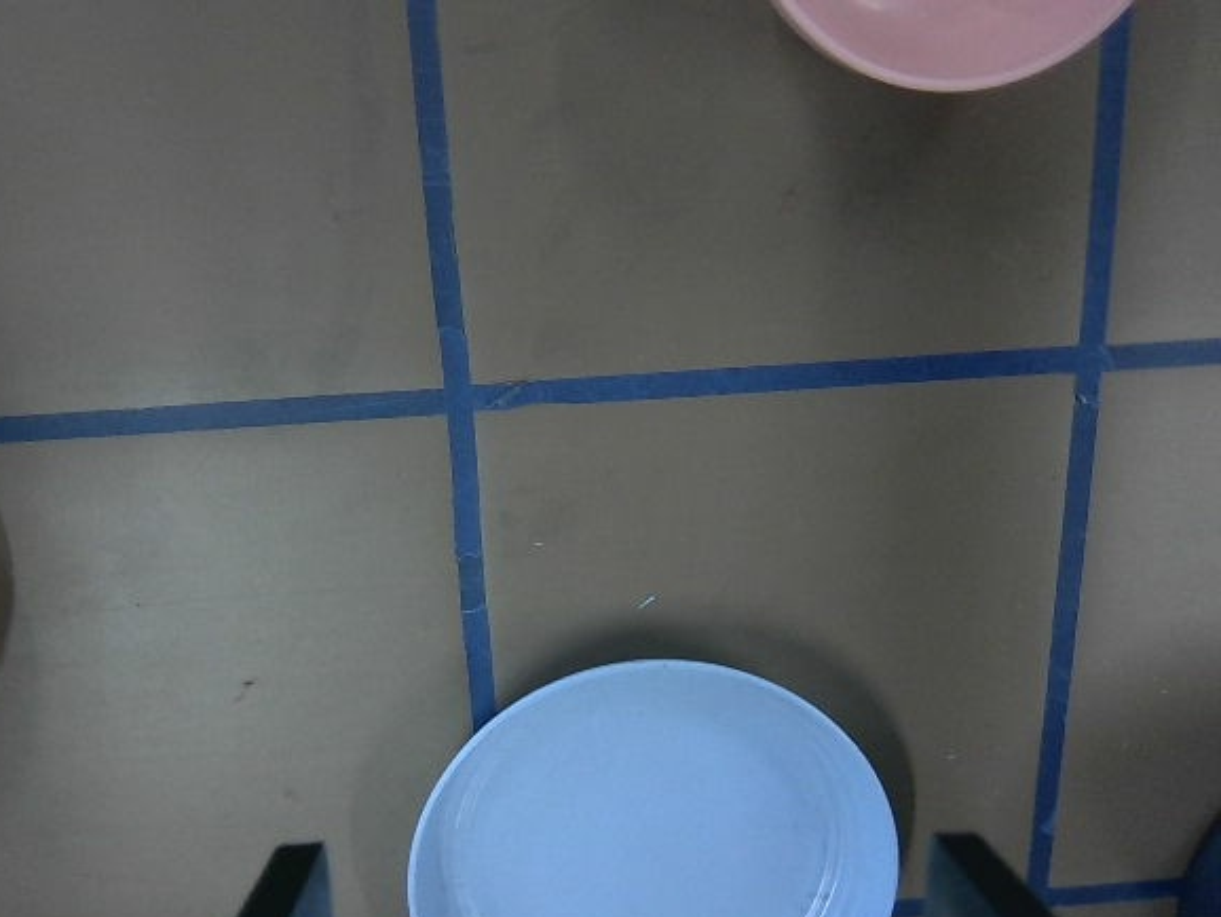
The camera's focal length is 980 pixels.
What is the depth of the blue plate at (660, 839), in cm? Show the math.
Physical span ≈ 19.3 cm
Opposite edges: (415, 837), (894, 837)
Apparent span = 894 − 415 = 479 px
Depth = focal length × physical span / apparent span = 980 × 19.3 / 479 = 39.5 cm
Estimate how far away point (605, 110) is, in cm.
34.2
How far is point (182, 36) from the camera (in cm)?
33.3
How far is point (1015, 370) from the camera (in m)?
0.370
